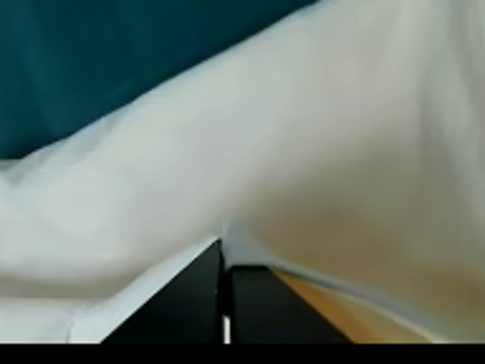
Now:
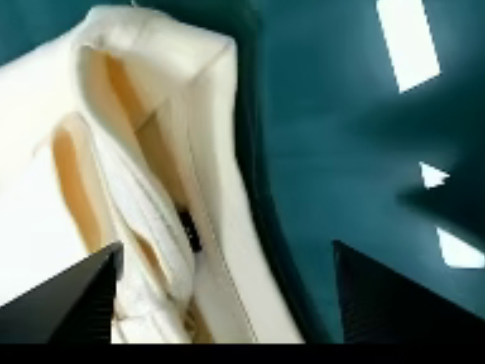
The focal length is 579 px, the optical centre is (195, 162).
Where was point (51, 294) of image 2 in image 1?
on the gripper
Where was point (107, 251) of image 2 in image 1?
on the gripper
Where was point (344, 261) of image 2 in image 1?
on the gripper
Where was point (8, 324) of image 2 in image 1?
on the gripper
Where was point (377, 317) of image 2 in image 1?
on the gripper
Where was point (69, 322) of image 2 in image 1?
on the gripper
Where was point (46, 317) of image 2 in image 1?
on the gripper
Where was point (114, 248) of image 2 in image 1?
on the gripper
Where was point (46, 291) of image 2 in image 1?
on the gripper
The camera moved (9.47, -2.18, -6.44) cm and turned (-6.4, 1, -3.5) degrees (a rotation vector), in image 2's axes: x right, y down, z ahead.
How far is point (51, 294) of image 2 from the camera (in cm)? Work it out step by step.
In image 1: it moves with the camera, so can't triangulate
Estimated depth ≈ 12.9 cm
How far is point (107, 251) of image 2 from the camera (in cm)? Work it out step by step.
In image 1: it moves with the camera, so can't triangulate
Estimated depth ≈ 15.6 cm
